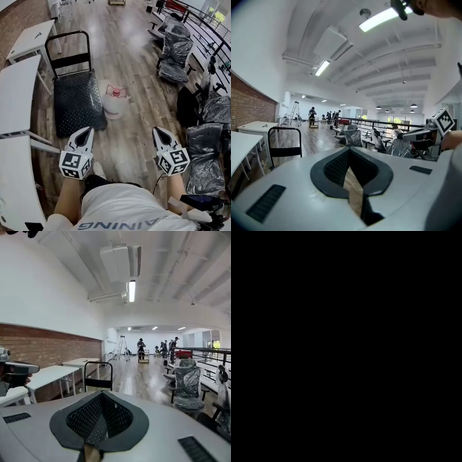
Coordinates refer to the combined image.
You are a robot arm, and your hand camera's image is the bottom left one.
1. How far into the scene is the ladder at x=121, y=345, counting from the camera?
It's 6215 millimetres away.
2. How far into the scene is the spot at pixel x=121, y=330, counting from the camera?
It's 6319 millimetres away.
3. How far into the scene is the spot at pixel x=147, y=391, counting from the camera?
It's 1753 millimetres away.
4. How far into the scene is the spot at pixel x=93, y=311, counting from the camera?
It's 2960 millimetres away.
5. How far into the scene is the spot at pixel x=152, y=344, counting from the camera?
It's 6056 millimetres away.
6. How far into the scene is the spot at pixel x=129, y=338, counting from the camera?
It's 6321 millimetres away.
